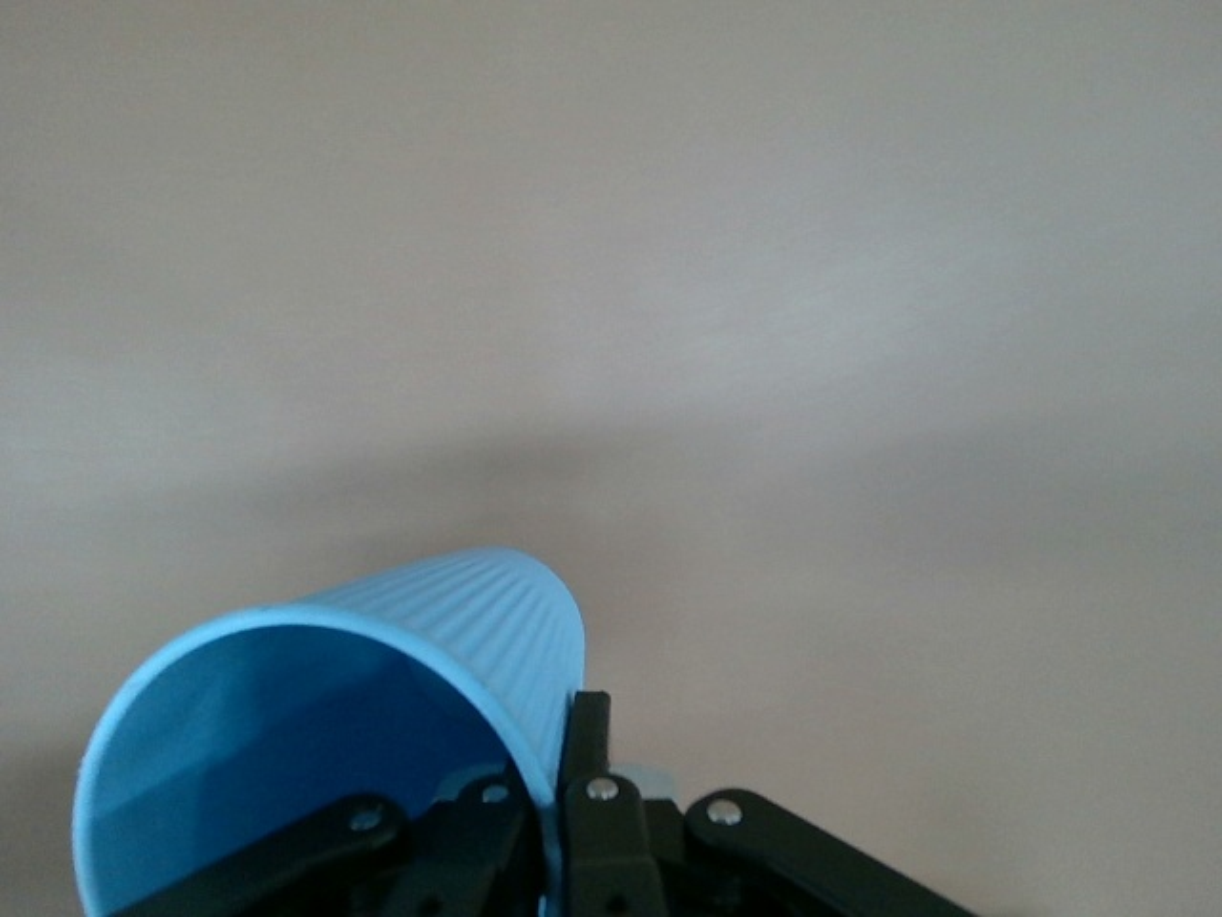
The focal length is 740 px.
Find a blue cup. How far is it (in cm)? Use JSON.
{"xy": [396, 682], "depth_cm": 21.0}
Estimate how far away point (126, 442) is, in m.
0.41
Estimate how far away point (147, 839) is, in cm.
13.5
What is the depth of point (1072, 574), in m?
0.39
